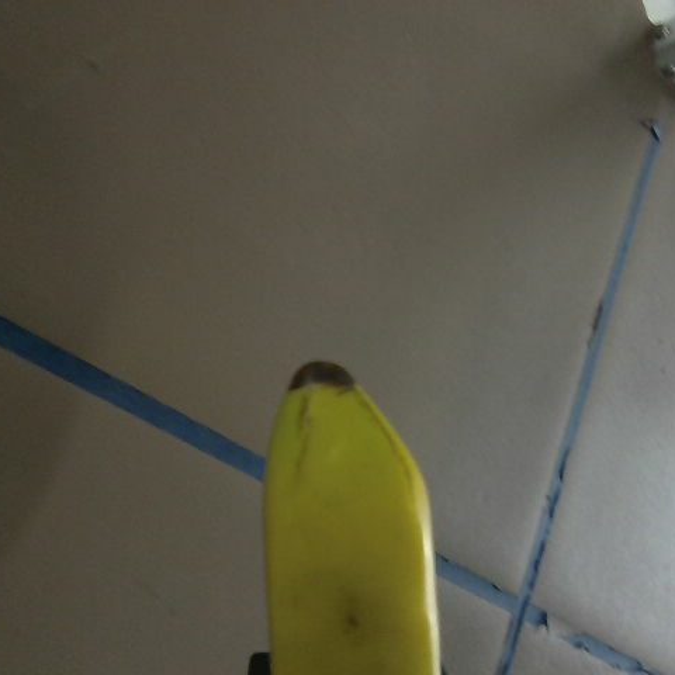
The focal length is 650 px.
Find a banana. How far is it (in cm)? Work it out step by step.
Location: (348, 513)
Opposite edges: (265, 522), (429, 515)
Size in pixels = √((429 − 265)² + (522 − 515)²) = 164 px
Real size ≈ 3.3 cm
Distance from the camera = focal length × real size ÷ size in pixels = 650 × 3.3 ÷ 164 = 13.1 cm
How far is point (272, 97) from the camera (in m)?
0.303
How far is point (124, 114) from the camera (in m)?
0.269
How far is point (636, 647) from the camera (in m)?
0.402
